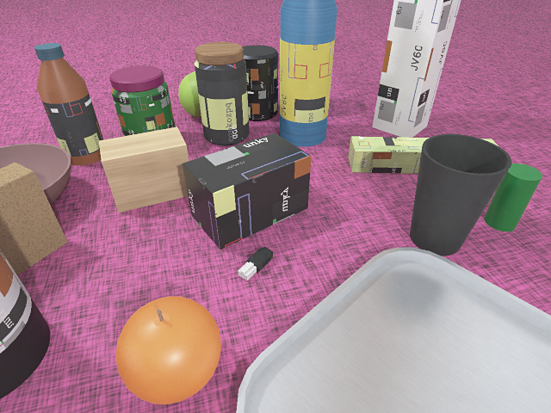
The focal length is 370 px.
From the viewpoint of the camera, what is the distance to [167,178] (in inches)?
17.58

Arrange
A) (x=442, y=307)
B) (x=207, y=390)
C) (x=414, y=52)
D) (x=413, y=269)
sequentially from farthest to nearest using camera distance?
(x=414, y=52)
(x=413, y=269)
(x=442, y=307)
(x=207, y=390)

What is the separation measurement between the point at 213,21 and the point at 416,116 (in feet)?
3.239

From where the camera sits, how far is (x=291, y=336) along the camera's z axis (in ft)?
0.975

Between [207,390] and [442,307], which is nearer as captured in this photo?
[207,390]

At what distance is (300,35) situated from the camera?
18.82 inches

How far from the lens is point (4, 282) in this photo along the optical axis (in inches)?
10.09

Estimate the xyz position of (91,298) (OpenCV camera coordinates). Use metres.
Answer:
(-0.171, 0.086, 0.344)

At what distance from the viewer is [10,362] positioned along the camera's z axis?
26.8cm

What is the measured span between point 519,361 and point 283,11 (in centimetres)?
45.6

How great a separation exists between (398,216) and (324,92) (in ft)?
0.699

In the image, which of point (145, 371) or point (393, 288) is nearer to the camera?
point (145, 371)

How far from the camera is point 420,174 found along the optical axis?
1.174 feet

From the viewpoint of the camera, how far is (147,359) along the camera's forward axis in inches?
9.19

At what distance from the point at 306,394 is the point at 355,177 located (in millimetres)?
306

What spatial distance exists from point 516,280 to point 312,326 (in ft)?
0.693

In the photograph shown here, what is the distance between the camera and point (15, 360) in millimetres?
271

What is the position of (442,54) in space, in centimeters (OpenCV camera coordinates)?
(24.8, -22.5, 54.7)

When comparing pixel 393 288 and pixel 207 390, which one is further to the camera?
pixel 393 288

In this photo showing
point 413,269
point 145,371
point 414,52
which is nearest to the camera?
point 145,371

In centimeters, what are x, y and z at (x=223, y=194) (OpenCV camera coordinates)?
(-5.0, -1.2, 35.7)

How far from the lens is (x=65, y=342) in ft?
1.015

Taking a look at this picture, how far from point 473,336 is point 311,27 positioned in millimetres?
392
